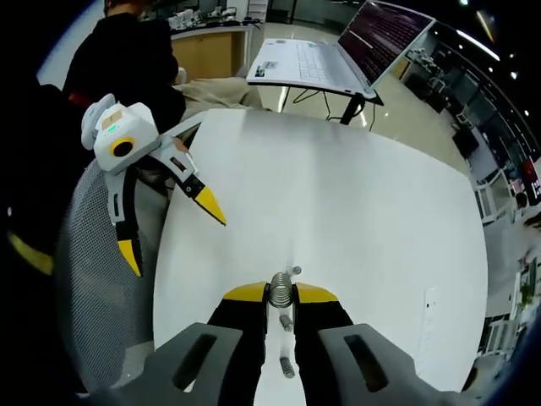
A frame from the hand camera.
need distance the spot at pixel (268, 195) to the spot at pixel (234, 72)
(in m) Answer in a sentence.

Measured in 3D, the distance from the spot at pixel (268, 195) to the spot at pixel (234, 72) is 2.027 meters.

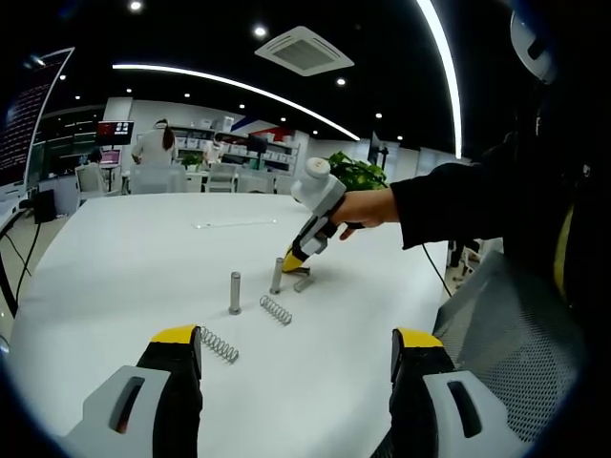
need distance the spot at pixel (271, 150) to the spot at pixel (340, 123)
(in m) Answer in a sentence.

Measured in 3D, the distance from the spot at pixel (271, 150) to the spot at pixel (340, 123) is 2.251 meters.

